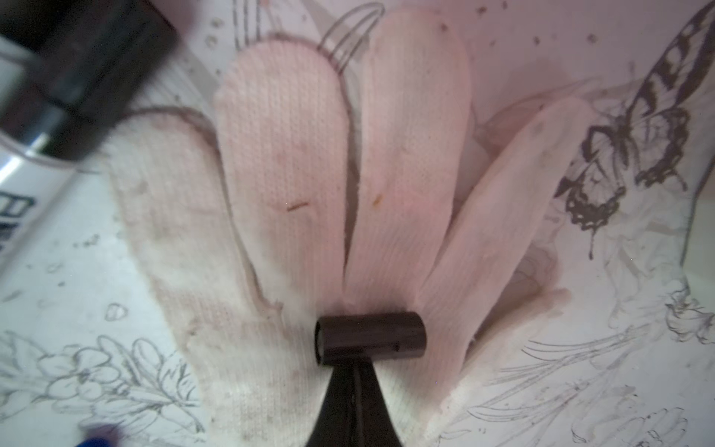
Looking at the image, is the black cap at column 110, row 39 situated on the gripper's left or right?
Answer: Left
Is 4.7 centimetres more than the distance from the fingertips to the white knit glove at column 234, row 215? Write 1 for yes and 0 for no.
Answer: 0
